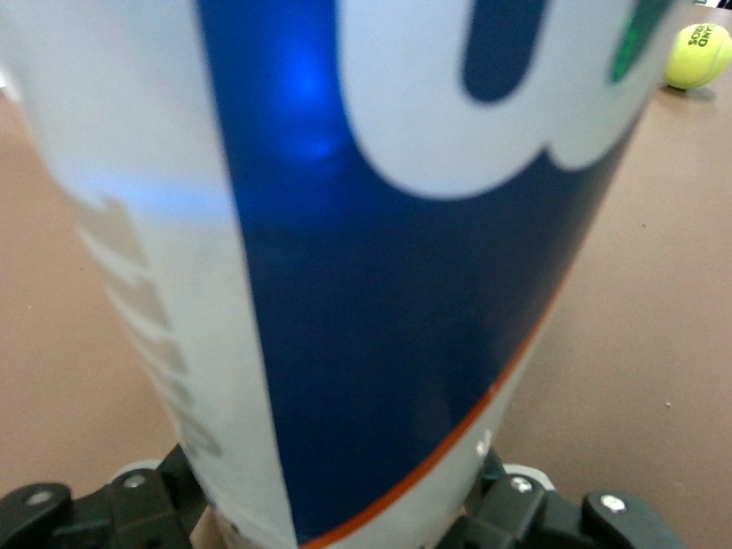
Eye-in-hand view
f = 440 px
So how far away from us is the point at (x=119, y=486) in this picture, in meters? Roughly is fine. The depth is 0.11 meters.
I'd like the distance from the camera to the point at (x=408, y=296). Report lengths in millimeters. It's about 79 millimeters away.
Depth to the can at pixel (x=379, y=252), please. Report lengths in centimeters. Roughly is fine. 7 centimeters, roughly.
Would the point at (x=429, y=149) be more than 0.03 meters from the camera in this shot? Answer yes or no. Yes
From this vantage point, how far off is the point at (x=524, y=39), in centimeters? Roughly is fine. Somewhere near 6 centimeters.
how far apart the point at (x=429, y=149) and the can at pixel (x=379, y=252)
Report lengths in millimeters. I get 18 millimeters.
